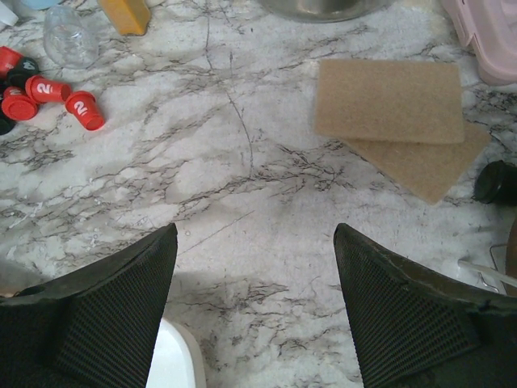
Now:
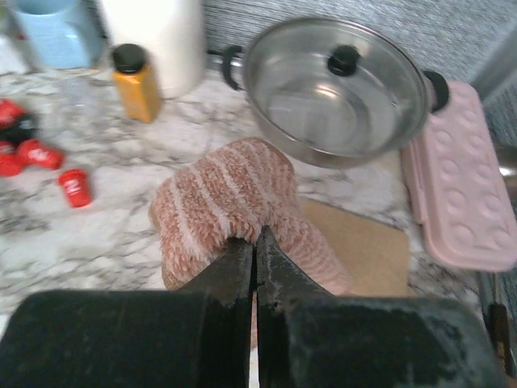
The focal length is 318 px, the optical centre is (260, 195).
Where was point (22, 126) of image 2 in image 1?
[25, 67]
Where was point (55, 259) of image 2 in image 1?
[85, 180]
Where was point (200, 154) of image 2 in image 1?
[201, 49]
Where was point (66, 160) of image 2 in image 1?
[73, 91]
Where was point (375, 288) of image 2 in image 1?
[423, 128]
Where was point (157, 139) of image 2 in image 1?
[154, 47]
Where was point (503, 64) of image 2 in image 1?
out of view
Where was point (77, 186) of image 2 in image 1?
[84, 107]
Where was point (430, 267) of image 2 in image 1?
[491, 97]
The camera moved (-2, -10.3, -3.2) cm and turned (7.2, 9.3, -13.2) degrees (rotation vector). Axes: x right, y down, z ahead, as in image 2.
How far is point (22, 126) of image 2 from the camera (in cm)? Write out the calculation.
Same point in image 1: (25, 67)
Lens distortion: small
Corrected for the turn = (25, 67) rotated by (-7.2, -9.3, 13.2) degrees = (-13, 38)
Disparity in y = 38 - 126 = -88 px
Pixels from centre = 38 - 195 = -157 px
Depth = (focal length · move down - pixels from centre · move ahead) / disparity = (318 · (-10.3) - (-157) · (-3.2)) / (-88) = (-3275.4 - 502.4) / (-88) = -3777.8 / (-88) = 42.9 cm
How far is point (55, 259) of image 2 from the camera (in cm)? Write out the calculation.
Same point in image 1: (85, 180)
Lens distortion: small
Corrected for the turn = (85, 180) rotated by (-7.2, -9.3, 13.2) degrees = (17, 170)
Disparity in y = 170 - 259 = -89 px
Pixels from centre = 170 - 195 = -25 px
Depth = (focal length · move down - pixels from centre · move ahead) / disparity = (318 · (-10.3) - (-25) · (-3.2)) / (-89) = (-3275.4 - 80) / (-89) = -3355.4 / (-89) = 37.7 cm
